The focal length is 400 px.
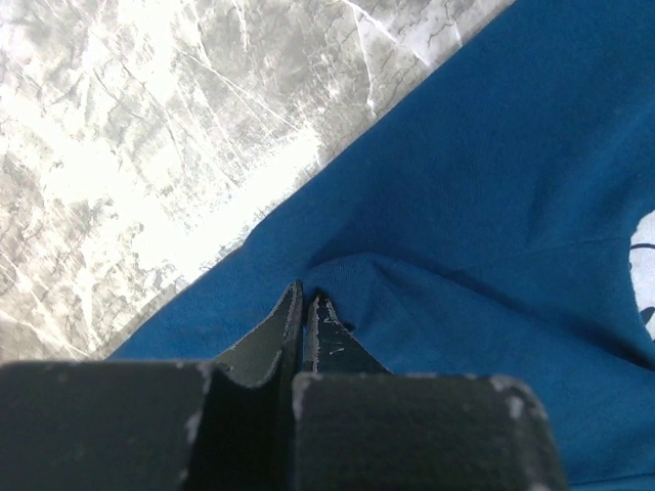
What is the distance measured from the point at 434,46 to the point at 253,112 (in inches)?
2.68

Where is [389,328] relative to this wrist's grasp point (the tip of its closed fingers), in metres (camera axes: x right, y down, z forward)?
(0.031, 0.015, 0.012)

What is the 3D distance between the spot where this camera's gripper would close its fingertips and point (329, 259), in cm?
1.7

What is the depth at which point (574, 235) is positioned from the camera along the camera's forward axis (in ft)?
0.469

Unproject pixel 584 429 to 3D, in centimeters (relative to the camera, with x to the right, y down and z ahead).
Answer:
(10.8, 7.5, 16.5)

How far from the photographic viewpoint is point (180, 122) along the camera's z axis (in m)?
0.152

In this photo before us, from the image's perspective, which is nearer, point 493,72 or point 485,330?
point 493,72

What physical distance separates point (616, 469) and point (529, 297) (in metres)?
0.089

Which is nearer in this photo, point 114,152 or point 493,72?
point 493,72

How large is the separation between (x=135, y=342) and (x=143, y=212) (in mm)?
59

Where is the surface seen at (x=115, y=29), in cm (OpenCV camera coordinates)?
(-7.7, -8.0, 14.4)

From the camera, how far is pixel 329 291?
157 mm

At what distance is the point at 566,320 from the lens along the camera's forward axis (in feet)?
0.501

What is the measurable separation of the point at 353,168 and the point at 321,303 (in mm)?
54

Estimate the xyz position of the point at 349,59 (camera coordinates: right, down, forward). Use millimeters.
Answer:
(8, -66, 141)

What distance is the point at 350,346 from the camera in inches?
3.52

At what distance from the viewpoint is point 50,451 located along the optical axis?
0.096 feet

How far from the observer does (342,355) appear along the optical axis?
0.084 metres

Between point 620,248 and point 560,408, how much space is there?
7.0 centimetres

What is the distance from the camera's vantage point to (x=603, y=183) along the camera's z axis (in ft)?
0.448

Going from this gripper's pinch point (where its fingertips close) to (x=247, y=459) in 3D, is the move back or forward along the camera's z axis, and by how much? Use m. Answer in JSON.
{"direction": "back", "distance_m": 0.095}

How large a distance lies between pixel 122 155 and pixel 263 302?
8.1cm

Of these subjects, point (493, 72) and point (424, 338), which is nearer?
point (493, 72)

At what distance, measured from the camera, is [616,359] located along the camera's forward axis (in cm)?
15.3

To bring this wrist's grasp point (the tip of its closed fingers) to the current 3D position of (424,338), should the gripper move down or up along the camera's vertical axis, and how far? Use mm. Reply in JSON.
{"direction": "down", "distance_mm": 18}
